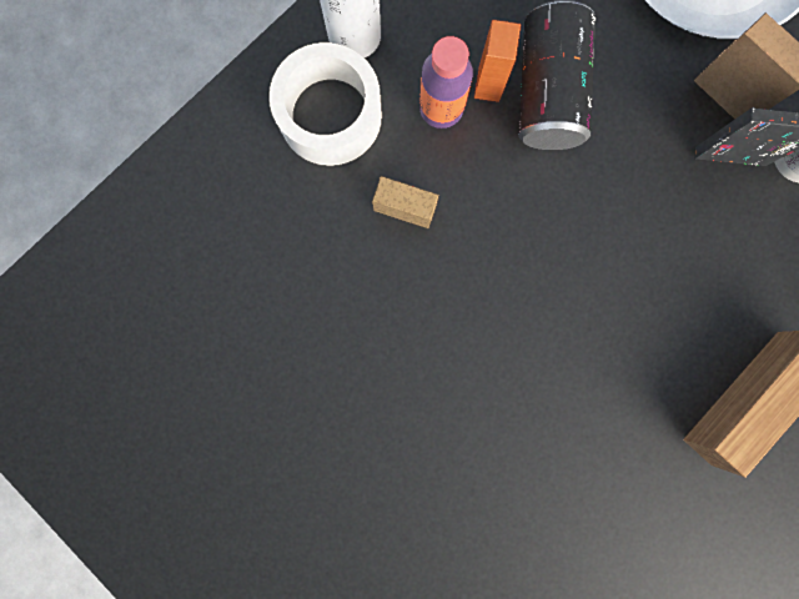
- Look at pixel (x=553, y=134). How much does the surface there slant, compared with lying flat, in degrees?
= 89
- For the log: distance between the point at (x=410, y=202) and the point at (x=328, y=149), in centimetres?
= 8.9
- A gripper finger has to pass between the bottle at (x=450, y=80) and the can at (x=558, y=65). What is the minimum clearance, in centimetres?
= 5.1
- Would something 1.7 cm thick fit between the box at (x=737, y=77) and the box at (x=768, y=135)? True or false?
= true
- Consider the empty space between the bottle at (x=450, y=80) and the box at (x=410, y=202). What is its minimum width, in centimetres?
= 7.5
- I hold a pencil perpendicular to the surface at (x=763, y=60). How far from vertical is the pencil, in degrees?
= 89
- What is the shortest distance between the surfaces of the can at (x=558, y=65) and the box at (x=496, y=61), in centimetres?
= 1.4
